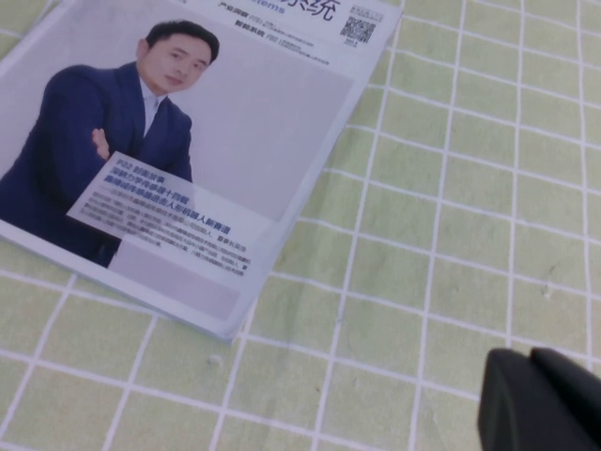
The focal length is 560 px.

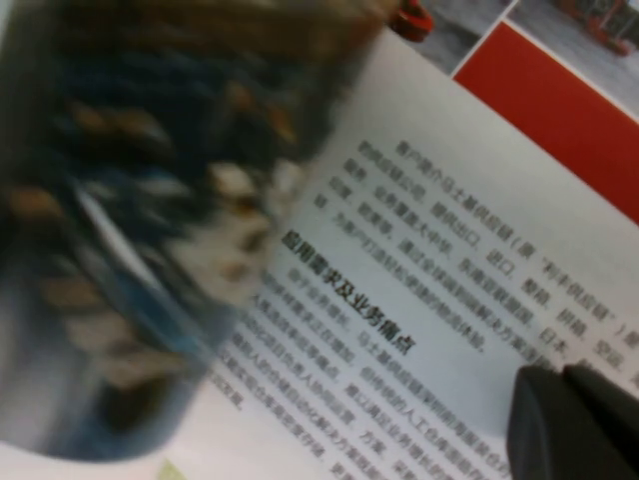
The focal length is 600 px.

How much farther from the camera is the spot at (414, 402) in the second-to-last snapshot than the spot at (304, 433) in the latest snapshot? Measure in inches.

6.4

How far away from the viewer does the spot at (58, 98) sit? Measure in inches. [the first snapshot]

13.8

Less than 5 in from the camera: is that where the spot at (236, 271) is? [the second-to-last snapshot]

No

